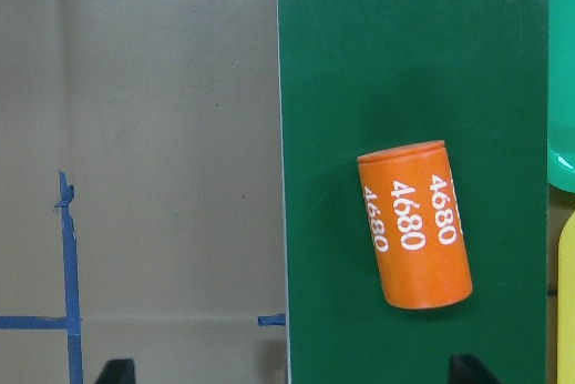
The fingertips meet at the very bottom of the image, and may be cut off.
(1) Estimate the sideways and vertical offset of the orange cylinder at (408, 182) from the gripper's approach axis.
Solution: 6.8 centimeters to the right, 4.9 centimeters up
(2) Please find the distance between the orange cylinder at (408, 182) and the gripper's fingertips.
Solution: 13.7 centimeters
